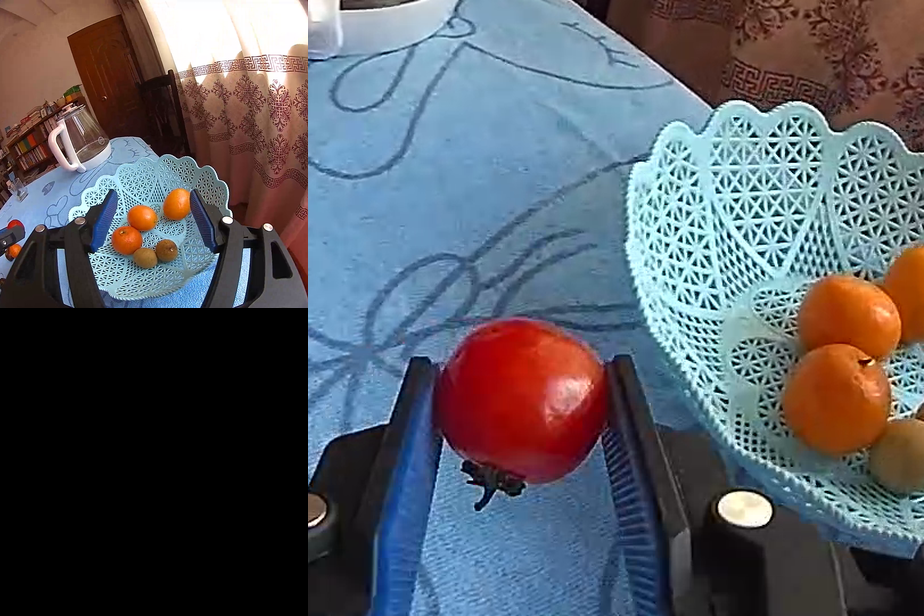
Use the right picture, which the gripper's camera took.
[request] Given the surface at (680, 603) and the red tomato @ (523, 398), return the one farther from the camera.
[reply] red tomato @ (523, 398)
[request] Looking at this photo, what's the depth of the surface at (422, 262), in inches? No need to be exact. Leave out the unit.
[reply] 10
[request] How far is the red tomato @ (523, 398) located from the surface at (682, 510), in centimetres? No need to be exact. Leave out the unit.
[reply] 3
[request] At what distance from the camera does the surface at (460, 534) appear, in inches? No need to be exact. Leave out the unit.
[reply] 8
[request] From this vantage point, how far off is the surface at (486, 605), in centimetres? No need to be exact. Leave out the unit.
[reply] 19
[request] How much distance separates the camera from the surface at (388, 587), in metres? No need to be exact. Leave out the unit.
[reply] 0.07
